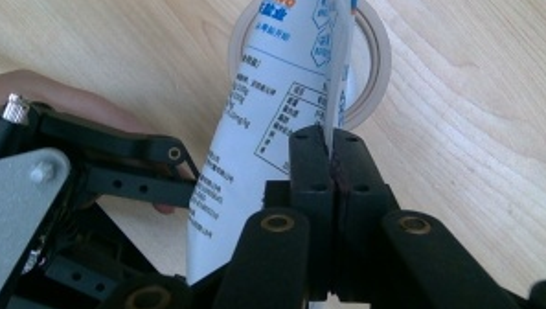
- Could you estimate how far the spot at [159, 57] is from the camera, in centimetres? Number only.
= 28.2
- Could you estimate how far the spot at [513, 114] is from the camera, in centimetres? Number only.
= 28.2
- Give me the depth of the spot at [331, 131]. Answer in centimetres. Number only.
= 11.4
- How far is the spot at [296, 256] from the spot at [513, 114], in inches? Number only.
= 11.0
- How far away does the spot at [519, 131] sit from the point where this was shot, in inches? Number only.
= 11.1
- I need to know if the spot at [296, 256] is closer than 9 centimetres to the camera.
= Yes.
